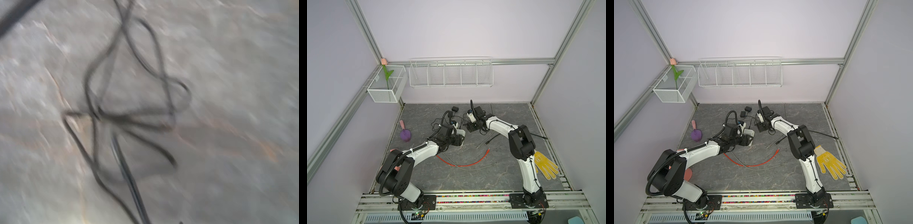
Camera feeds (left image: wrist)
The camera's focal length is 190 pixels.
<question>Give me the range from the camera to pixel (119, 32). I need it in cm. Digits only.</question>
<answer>13.9</answer>
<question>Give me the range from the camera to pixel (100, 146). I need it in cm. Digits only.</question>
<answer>12.7</answer>
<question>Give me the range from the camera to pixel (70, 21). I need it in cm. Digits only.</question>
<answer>13.8</answer>
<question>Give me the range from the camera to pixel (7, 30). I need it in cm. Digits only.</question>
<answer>13.4</answer>
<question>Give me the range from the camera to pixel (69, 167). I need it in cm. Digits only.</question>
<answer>12.4</answer>
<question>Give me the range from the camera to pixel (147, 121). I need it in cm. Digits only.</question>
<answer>13.2</answer>
